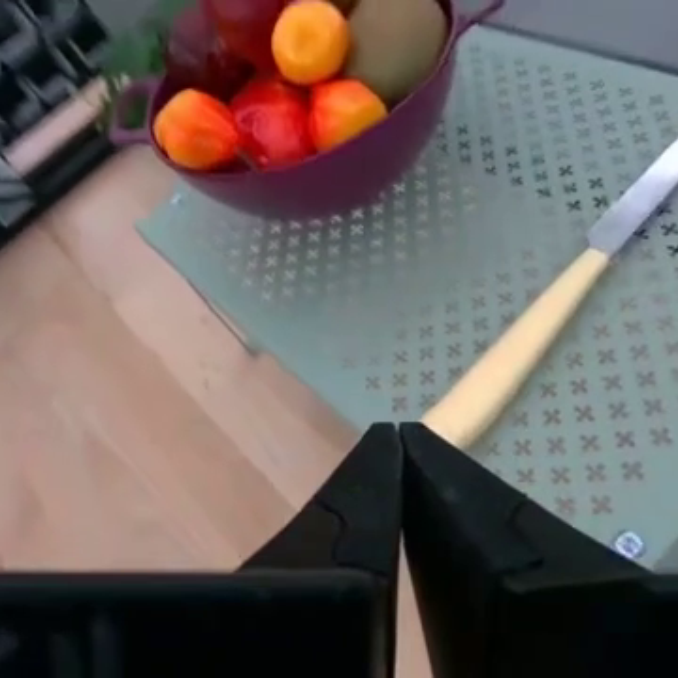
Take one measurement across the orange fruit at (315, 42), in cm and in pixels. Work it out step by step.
True size ≈ 3.0 cm
Endpoints: (272, 42), (349, 42)
Apparent size = 349 − 272 = 77 px
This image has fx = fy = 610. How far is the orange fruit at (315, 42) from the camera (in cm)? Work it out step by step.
Depth = focal length × true size / apparent size = 610 × 3.0 / 77 = 23.8 cm
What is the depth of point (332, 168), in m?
0.243
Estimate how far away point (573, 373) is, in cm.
23.1
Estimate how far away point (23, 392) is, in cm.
54.8
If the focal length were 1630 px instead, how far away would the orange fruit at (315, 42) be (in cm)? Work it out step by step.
Depth = focal length × true size / apparent size = 1630 × 3.0 / 77 = 63.5 cm
